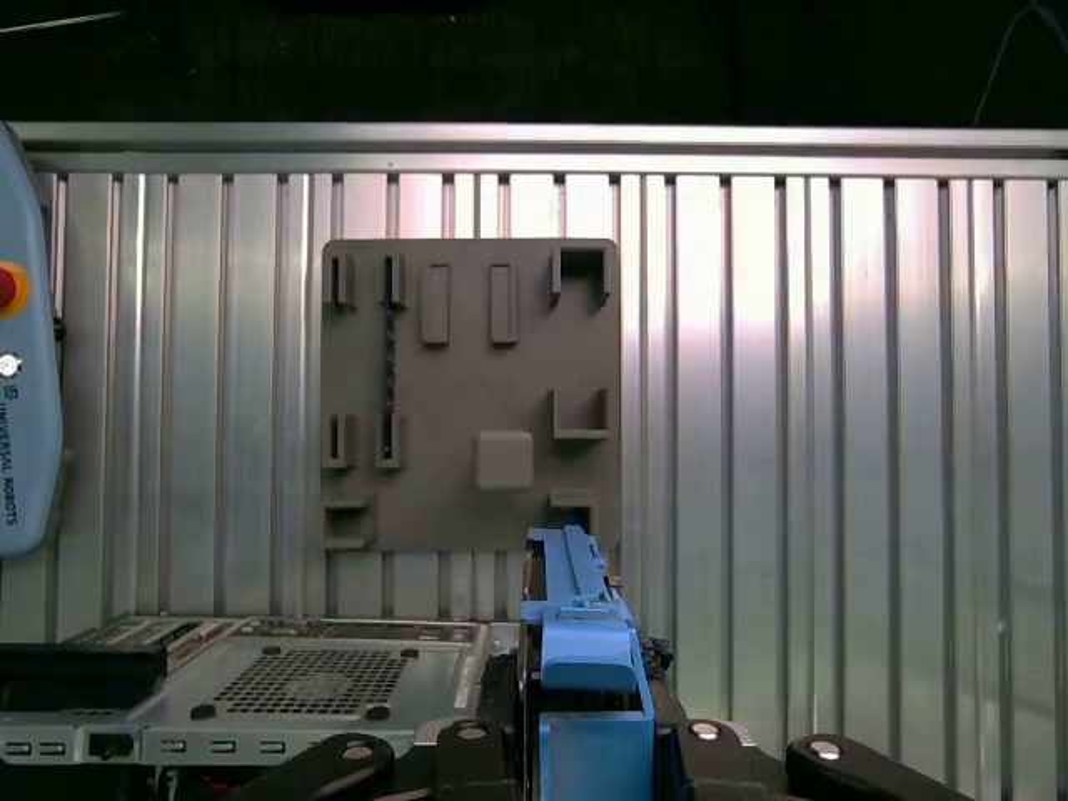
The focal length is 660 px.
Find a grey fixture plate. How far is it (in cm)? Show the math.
Pixel: (468, 392)
Endpoints: (471, 239), (471, 551)
Size in the image = 551 - 239 = 312 px
Real size: about 21.5 cm
Depth = focal length * real size / size in the image = 660 * 21.5 / 312 = 45.5 cm
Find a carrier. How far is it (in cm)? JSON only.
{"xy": [586, 618], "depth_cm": 14.4}
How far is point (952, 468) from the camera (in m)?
0.467
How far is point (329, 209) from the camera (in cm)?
46.8
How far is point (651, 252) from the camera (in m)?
0.470
